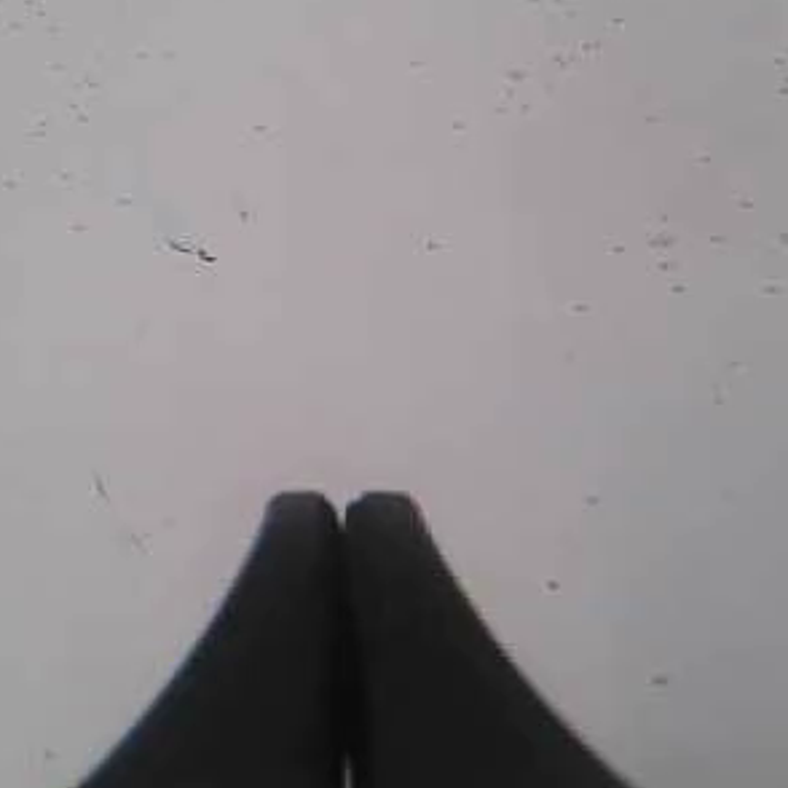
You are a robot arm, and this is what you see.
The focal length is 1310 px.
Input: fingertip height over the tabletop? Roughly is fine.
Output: The tips are 120 mm up.
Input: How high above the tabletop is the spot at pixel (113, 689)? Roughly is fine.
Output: It's 0 mm up.
